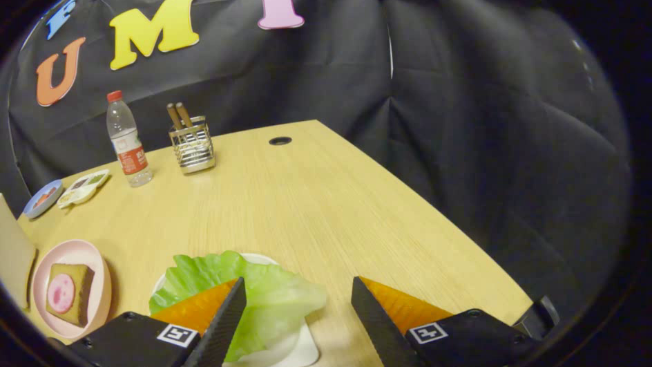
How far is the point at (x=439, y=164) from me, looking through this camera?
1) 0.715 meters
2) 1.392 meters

1)

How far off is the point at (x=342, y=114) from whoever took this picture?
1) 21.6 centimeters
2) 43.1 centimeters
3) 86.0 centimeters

3)

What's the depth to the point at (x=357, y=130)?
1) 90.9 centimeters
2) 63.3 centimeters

1)

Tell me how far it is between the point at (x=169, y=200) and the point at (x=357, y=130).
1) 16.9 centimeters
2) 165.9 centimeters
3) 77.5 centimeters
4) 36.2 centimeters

3)

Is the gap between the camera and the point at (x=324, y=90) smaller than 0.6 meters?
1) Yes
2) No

2)

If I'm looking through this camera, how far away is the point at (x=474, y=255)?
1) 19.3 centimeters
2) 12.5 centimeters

1)

